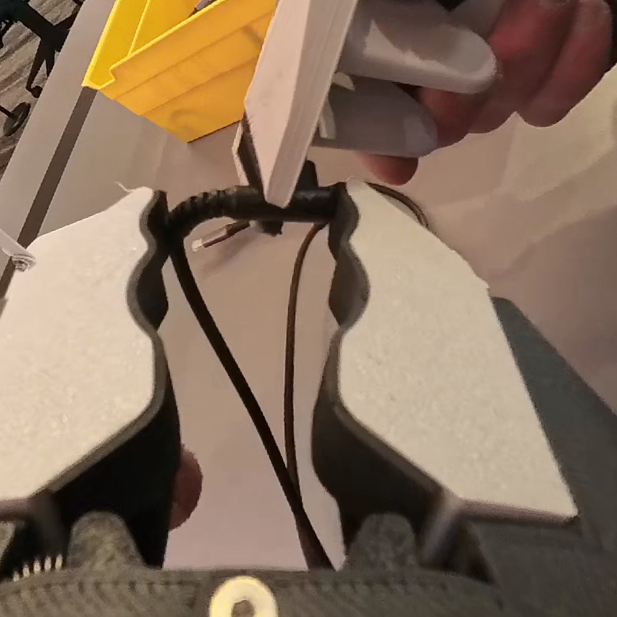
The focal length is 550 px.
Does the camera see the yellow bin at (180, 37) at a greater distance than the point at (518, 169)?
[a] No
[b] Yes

b

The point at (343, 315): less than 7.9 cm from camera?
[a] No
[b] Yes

a

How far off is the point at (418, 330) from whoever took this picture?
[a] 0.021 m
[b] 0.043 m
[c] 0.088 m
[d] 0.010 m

c

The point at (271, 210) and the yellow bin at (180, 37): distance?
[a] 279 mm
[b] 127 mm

a

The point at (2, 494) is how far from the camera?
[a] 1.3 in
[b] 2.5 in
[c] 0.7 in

b

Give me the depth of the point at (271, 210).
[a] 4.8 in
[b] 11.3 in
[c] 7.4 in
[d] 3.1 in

a

